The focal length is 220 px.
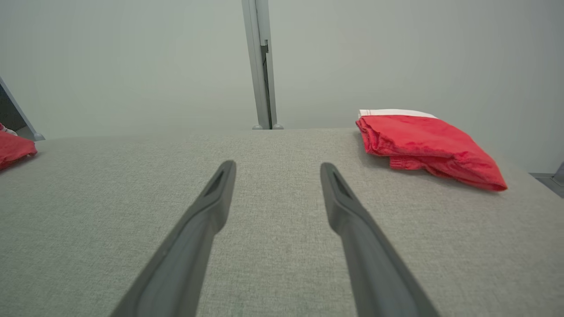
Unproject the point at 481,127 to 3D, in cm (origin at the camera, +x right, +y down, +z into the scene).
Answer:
(60.7, -8.8, 62.5)

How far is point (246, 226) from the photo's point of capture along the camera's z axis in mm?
218

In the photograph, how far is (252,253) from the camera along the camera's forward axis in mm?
194

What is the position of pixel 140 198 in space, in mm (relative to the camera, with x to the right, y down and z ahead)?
(-172, 52, 262)

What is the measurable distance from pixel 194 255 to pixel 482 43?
76.8cm

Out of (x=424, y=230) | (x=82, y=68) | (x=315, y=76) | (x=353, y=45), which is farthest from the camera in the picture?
(x=82, y=68)

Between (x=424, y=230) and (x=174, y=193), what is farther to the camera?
(x=174, y=193)

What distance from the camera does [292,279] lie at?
0.569ft

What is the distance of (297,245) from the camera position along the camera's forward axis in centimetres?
19.7

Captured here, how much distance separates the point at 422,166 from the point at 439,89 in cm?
47.4

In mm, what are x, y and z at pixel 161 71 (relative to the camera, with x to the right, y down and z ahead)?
(-369, -263, 659)

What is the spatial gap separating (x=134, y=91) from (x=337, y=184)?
829mm

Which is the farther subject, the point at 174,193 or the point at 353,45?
the point at 353,45

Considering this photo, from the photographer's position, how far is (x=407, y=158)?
0.864 feet

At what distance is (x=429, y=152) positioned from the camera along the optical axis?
9.64 inches

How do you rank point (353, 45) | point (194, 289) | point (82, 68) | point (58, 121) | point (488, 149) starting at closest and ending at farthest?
point (194, 289) < point (488, 149) < point (353, 45) < point (82, 68) < point (58, 121)

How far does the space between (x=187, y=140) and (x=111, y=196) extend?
0.160m

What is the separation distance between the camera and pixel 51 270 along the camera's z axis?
19.0 cm

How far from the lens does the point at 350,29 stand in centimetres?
54.4

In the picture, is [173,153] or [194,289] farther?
[173,153]

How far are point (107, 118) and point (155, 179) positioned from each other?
2.272ft

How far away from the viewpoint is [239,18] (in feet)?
1.840

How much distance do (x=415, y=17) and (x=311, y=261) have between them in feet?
2.036
